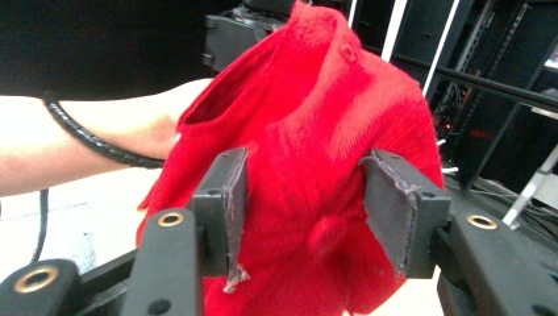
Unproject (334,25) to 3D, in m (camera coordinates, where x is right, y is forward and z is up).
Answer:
(0.025, 0.126, 0.058)

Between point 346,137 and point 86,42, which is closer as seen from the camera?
point 346,137

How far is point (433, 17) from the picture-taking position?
56.18 inches

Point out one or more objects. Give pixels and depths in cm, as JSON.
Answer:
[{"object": "red cap", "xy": [309, 119], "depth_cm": 11.8}]

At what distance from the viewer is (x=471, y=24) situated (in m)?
1.786

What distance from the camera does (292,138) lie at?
118mm

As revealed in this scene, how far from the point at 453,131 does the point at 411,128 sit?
221.1 cm

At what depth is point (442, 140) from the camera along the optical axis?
6.349 ft

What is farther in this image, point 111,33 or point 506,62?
point 506,62

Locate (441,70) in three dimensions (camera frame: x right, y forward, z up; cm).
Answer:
(66.2, 115.3, 35.4)

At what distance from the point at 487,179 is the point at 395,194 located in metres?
2.394

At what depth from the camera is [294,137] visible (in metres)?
0.118

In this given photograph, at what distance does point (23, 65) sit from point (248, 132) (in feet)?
4.614

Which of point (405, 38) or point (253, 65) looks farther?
point (405, 38)

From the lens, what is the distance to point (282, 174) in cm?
11.7

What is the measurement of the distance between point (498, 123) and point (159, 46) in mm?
1712

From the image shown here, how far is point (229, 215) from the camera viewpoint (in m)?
0.075

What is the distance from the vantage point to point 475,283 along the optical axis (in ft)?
0.176
